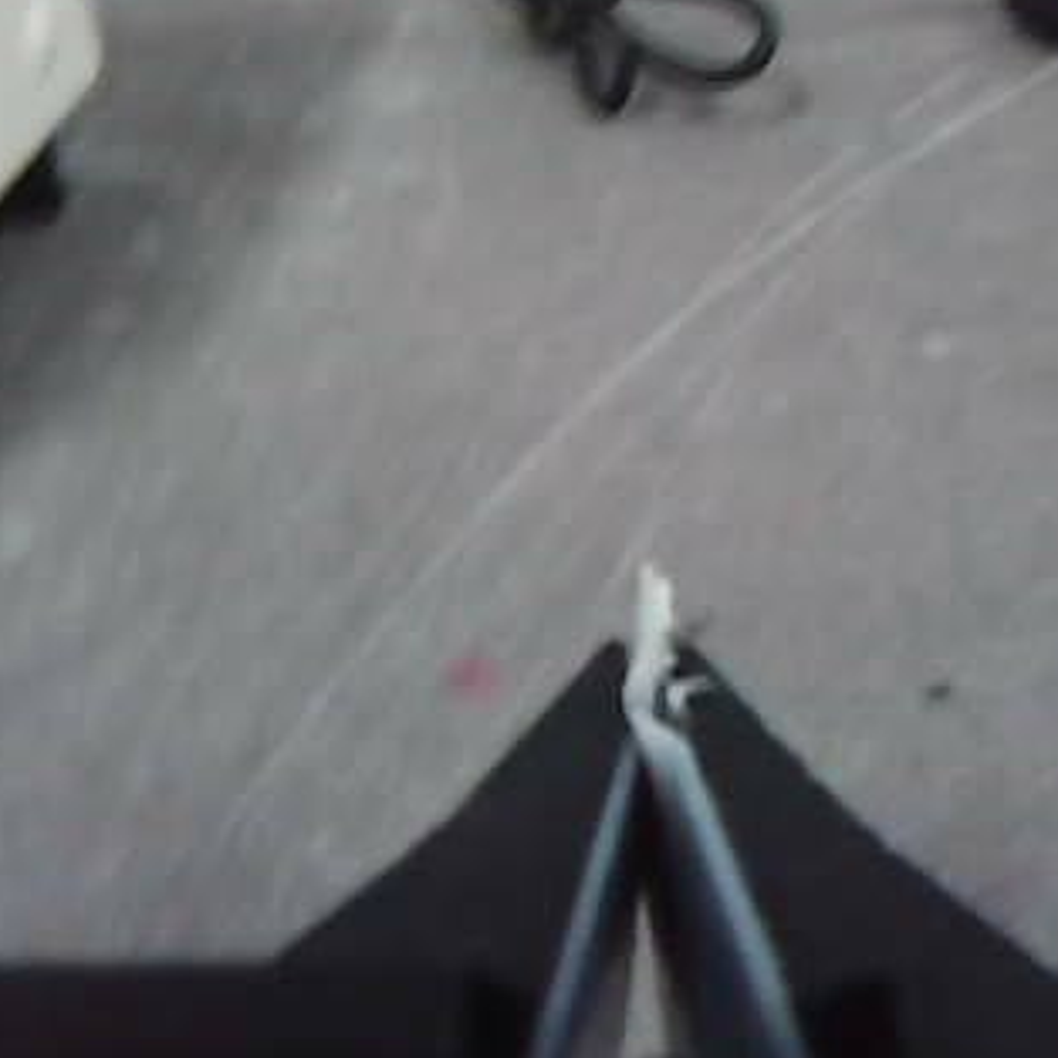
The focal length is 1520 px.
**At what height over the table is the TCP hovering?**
The drop is 11.4 cm.

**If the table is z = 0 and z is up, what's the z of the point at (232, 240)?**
It's 0.0 cm up.

